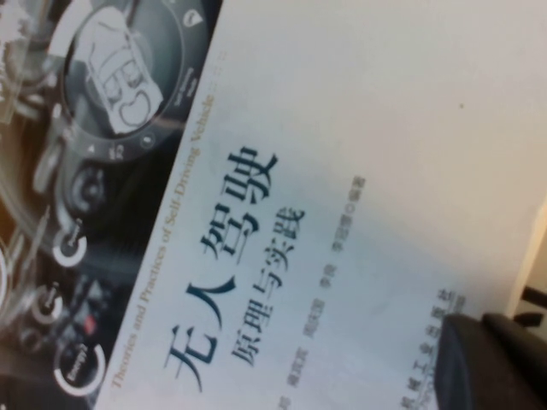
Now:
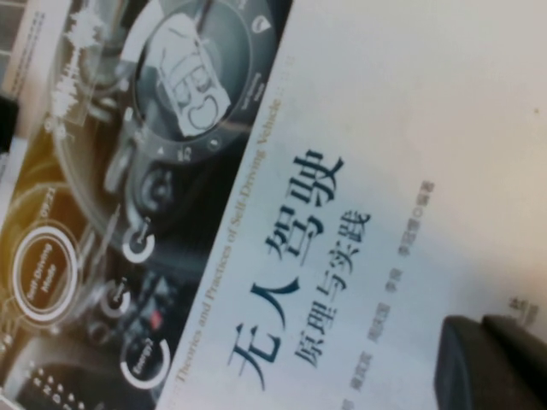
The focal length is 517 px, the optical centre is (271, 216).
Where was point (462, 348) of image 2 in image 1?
on the gripper
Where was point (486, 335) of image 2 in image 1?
on the gripper
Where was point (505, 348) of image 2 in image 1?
on the gripper
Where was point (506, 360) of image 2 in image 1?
on the gripper
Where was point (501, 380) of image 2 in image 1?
on the gripper
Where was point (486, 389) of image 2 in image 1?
on the gripper
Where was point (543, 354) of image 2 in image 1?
on the gripper
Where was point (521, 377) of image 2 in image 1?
on the gripper
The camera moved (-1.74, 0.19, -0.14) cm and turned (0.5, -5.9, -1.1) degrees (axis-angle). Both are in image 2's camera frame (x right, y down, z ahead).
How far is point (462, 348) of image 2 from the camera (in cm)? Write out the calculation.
In image 1: it moves with the camera, so can't triangulate
Depth ≈ 10.1 cm
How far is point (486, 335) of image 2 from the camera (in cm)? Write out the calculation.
In image 1: it moves with the camera, so can't triangulate
Depth ≈ 10.4 cm
